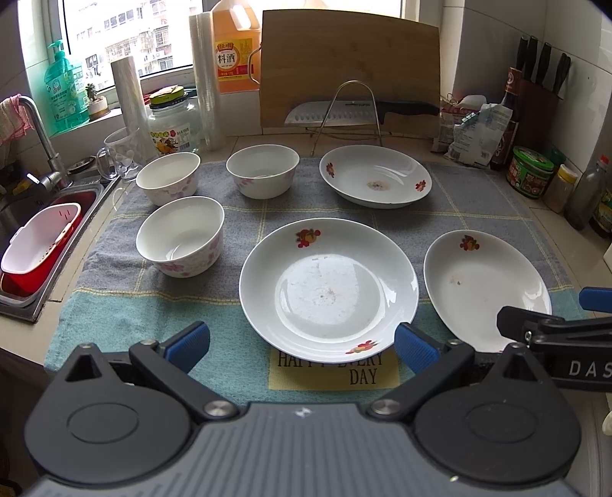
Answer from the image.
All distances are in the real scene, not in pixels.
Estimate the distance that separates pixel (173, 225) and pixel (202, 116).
29.9 centimetres
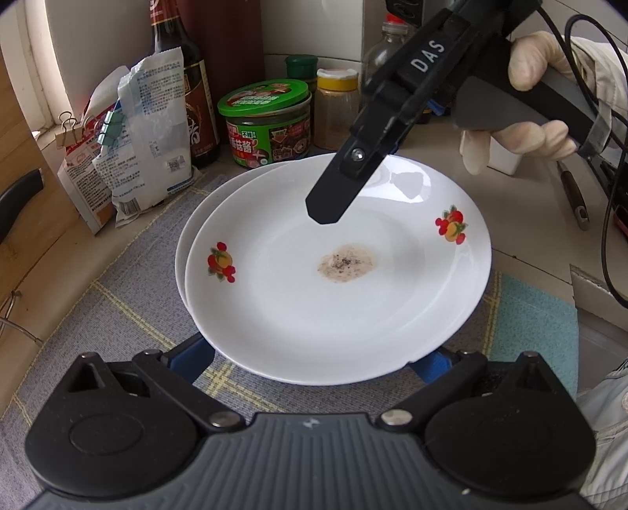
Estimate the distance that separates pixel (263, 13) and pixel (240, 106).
18.5 centimetres
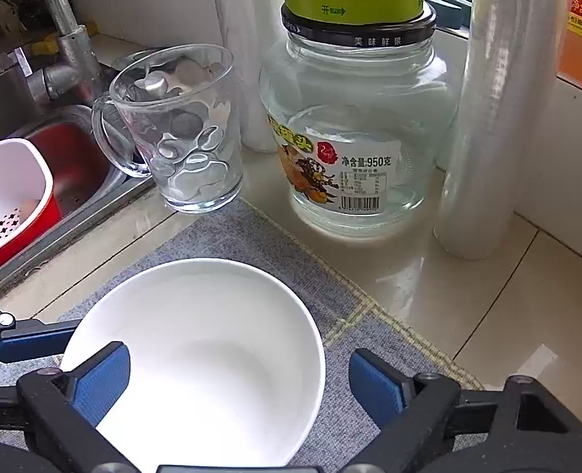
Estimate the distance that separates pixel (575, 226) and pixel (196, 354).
25.0 centimetres
